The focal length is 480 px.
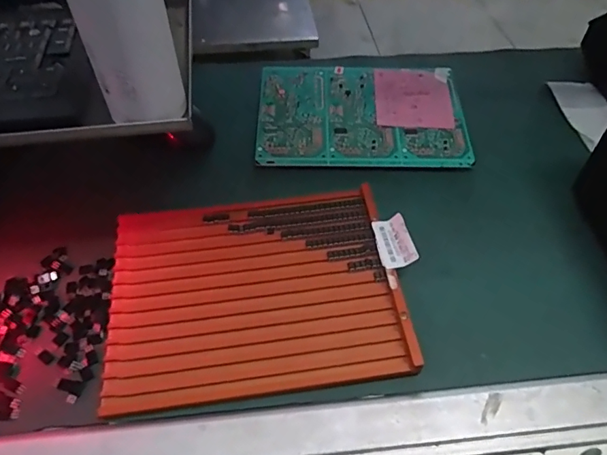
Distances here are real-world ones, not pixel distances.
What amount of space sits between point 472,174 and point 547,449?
256 millimetres

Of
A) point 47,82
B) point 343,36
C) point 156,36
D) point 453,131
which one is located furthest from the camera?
point 343,36

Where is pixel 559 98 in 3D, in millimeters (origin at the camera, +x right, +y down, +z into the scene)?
(296, -149, 559)

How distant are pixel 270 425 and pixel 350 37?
163.3 cm

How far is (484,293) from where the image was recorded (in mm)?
425

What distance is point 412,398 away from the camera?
0.360 m

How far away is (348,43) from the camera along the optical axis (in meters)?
1.700

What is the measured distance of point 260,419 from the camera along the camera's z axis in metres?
0.351

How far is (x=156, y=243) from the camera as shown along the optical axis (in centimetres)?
43.3

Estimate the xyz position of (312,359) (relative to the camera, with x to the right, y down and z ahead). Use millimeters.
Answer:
(7, 103, 377)

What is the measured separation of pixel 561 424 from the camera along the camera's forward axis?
34.5cm

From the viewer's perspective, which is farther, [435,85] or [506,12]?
[506,12]

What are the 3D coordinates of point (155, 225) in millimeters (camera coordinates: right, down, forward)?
(-135, -2, 441)

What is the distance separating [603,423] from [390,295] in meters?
0.174

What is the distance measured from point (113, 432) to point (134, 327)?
8.0 centimetres

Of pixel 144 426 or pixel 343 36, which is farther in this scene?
pixel 343 36

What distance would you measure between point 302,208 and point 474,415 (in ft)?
0.729

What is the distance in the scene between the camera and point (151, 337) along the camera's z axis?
38.1 cm

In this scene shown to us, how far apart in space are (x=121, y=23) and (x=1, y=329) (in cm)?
26.8

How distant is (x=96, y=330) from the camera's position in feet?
1.273

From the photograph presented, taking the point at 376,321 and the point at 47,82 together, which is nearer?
the point at 47,82

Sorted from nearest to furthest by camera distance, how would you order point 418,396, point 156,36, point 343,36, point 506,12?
point 156,36
point 418,396
point 343,36
point 506,12

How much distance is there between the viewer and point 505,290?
424 millimetres
